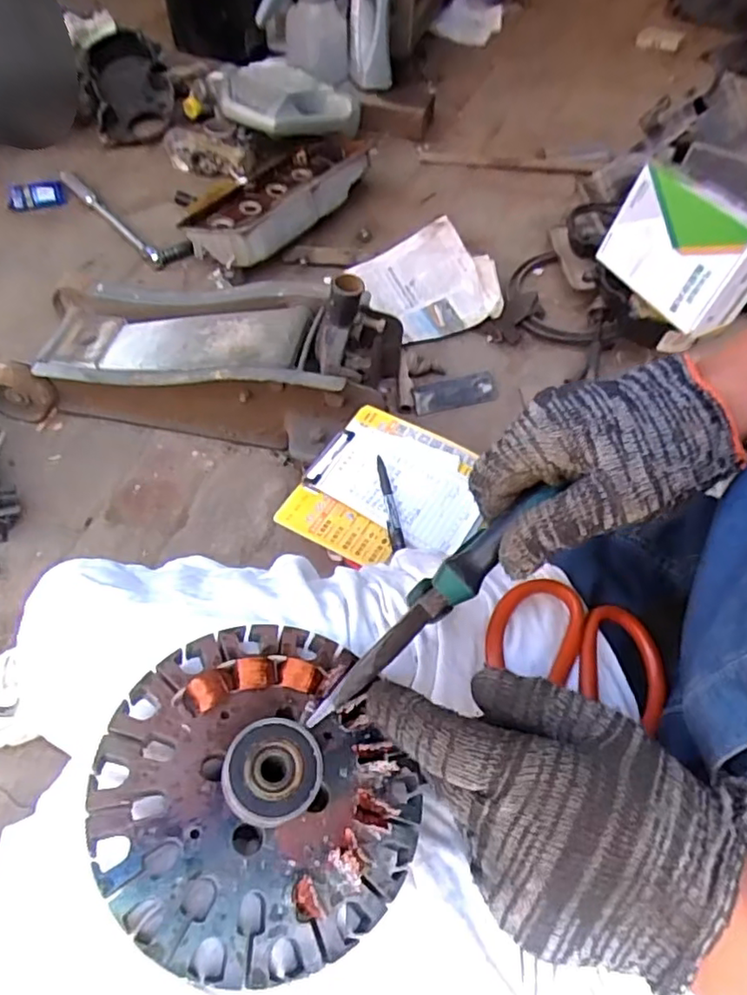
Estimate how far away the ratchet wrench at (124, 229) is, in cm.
118.2
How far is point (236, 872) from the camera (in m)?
0.242
